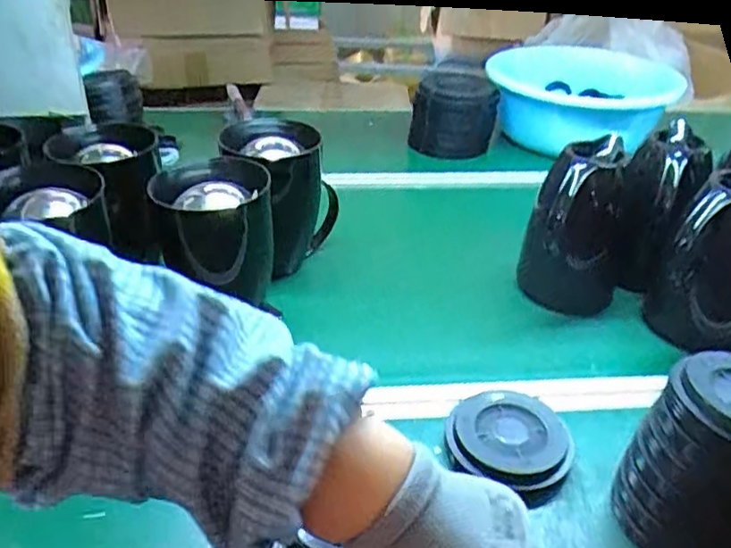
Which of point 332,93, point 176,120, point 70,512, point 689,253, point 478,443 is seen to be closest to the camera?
point 70,512

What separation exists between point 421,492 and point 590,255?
622 mm

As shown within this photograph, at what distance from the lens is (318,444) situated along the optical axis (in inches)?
11.42

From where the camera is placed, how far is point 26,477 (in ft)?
0.99

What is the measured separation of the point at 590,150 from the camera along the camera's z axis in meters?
0.85

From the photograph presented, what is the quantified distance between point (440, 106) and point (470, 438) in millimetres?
789

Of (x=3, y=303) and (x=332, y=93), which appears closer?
(x=3, y=303)

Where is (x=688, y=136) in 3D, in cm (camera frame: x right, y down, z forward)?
(43.1, -18.4, 89.0)

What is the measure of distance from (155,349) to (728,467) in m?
0.49

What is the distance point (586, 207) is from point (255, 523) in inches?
26.01

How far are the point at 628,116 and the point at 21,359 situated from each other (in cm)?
124.4

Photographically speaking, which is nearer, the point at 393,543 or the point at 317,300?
the point at 393,543

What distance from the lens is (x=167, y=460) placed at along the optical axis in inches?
11.54

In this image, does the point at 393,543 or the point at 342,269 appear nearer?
the point at 393,543

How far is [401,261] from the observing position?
117.0cm

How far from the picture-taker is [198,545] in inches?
22.02

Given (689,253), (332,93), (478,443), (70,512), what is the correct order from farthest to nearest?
(332,93), (689,253), (478,443), (70,512)

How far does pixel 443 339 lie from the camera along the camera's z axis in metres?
1.27

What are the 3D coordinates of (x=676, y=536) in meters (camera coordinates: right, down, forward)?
(0.270, 0.228, 0.579)

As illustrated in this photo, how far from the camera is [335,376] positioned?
307 mm

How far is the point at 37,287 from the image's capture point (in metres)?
0.29

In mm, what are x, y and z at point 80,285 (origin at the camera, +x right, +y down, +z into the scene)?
(-127, 5, 297)
